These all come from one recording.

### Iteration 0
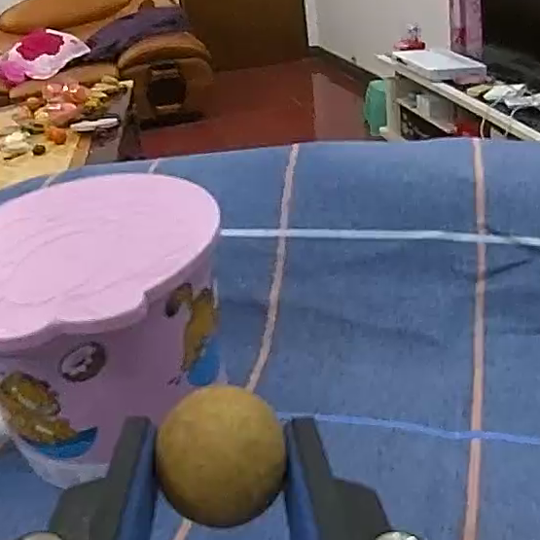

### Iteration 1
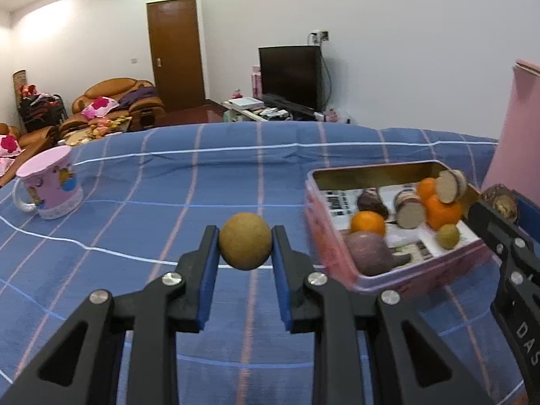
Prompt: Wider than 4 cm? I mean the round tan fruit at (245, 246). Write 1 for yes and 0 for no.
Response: 0

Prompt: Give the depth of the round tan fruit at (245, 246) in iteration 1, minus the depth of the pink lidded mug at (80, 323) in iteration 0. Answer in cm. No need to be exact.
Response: -5 cm

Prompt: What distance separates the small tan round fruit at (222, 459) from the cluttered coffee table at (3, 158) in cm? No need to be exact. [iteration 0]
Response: About 172 cm

